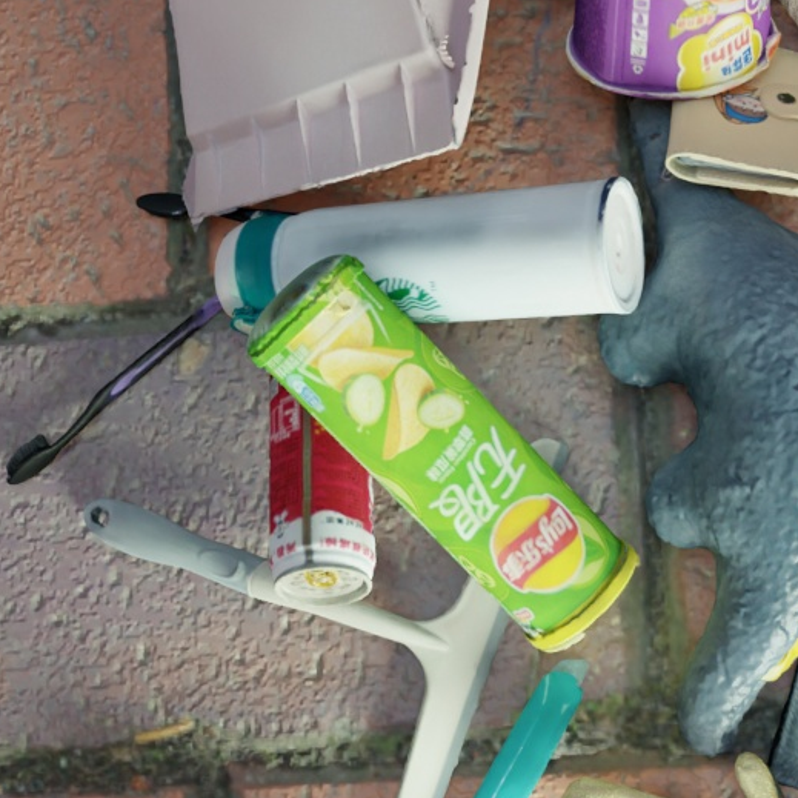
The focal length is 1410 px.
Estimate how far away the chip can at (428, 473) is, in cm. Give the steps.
Edges: (283, 288), (603, 613)
Actual size across the view ≈ 22.6 cm
Size in the image = √((603 - 283)² + (613 - 288)²) = 456 px
Distance = focal length × actual size / size in the image = 1410 × 22.6 / 456 = 69.9 cm
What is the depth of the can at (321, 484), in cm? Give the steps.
Edges: (283, 389), (292, 601)
Actual size across the view ≈ 11.0 cm
Size in the image = √((292 - 283)² + (601 - 389)²) = 212 px
Distance = focal length × actual size / size in the image = 1410 × 11.0 / 212 = 73.2 cm
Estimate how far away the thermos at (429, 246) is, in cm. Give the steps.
Edges: (213, 270), (646, 243)
Actual size across the view ≈ 22.5 cm
Size in the image = √((646 - 213)² + (270 - 243)²) = 434 px
Distance = focal length × actual size / size in the image = 1410 × 22.5 / 434 = 73.1 cm
